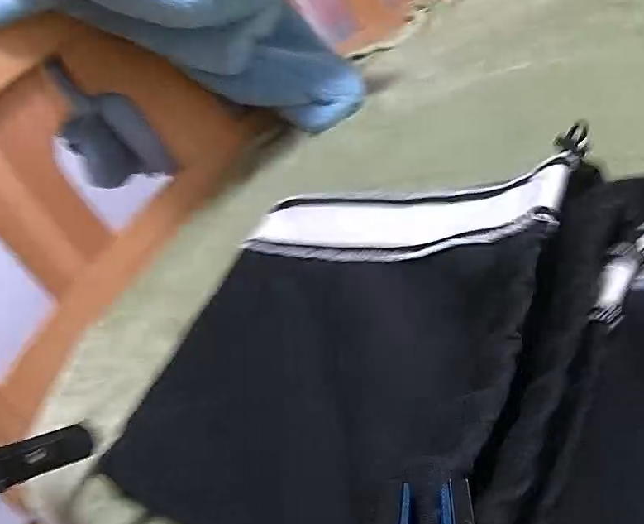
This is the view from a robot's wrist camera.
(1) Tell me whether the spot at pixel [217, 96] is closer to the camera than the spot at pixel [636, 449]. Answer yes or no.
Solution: no
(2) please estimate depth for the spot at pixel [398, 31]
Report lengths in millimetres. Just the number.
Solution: 994
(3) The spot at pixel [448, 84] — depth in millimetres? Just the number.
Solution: 580
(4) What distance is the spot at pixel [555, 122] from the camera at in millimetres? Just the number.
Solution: 373
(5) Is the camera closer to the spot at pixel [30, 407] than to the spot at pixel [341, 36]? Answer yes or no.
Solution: yes
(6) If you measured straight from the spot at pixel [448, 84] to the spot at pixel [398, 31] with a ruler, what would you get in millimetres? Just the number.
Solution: 494
